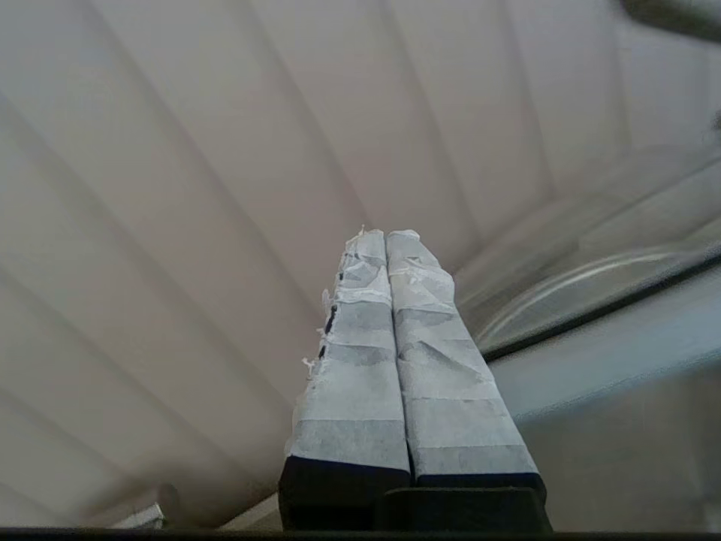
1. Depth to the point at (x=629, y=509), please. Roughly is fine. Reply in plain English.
Estimated at 13 inches.
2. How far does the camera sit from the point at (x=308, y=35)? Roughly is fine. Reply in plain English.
The depth is 11 inches.
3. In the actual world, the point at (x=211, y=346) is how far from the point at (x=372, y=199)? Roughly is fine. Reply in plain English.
Roughly 7 inches.
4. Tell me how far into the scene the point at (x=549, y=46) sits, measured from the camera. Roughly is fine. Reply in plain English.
About 14 inches.
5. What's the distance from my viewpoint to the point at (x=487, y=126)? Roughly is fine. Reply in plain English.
Around 14 inches.
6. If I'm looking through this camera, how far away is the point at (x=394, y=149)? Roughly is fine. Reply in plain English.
It's 14 inches away.
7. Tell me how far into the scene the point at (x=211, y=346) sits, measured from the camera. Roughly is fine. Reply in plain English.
The depth is 15 inches.
